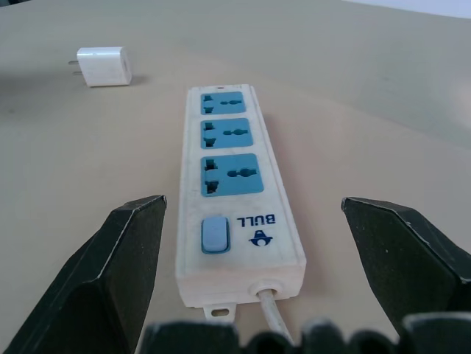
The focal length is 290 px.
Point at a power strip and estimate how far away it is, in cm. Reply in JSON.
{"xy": [239, 248], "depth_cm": 12.3}
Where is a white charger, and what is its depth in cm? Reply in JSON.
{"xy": [104, 64], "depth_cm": 29.6}
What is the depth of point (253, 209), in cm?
13.8
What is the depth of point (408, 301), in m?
0.069
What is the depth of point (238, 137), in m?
0.184
